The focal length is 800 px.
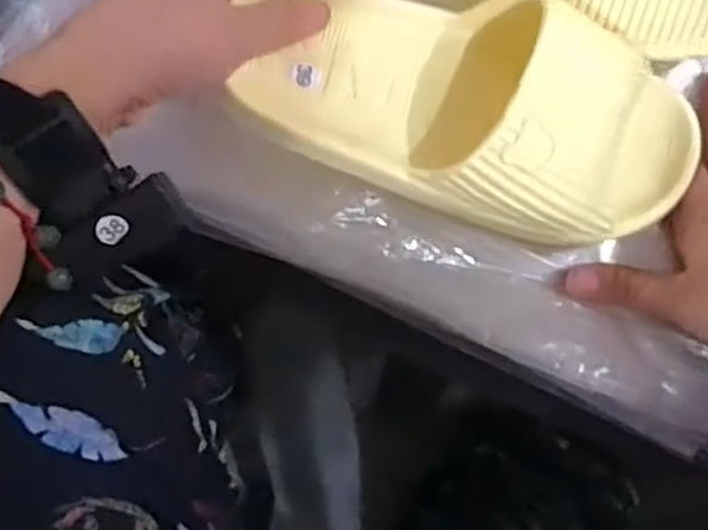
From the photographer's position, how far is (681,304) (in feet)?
1.251

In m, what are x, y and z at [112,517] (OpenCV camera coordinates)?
(-0.111, 0.115, 0.362)

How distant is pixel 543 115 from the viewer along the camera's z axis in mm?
347

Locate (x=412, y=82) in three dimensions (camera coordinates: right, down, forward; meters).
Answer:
(0.028, -0.088, 0.386)

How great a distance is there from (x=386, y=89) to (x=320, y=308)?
2.460 feet

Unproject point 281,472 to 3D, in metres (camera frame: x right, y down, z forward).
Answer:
(-0.101, 0.290, 1.117)

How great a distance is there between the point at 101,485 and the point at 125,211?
12.4 cm

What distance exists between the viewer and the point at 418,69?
387 mm

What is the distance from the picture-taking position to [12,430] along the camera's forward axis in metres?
0.336

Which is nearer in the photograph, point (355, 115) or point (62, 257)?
point (62, 257)

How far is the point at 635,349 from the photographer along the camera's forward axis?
393mm

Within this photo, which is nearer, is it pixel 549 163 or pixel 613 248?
pixel 549 163

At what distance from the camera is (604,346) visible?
398 mm

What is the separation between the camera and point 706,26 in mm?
409

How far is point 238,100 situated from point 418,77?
0.090 meters

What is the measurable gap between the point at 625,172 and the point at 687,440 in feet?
0.426

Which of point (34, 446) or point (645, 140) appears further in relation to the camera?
point (645, 140)

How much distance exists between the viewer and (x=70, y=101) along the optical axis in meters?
0.304

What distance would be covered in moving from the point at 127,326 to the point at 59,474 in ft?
0.238

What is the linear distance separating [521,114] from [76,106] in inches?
7.26

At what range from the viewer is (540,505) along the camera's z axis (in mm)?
606
